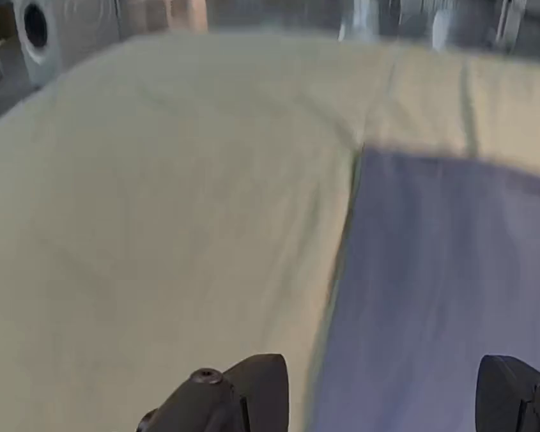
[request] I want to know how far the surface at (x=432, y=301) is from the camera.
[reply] 28.7 cm
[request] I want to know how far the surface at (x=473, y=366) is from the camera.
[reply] 23.6 cm
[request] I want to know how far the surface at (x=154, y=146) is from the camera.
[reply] 53.8 cm
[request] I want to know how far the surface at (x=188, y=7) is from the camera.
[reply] 440.1 cm
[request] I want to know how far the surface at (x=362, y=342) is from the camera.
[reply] 27.1 cm
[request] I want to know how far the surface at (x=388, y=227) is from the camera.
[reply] 35.8 cm
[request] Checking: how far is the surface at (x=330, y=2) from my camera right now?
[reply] 397.1 cm
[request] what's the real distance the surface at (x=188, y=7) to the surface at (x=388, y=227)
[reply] 506.4 cm
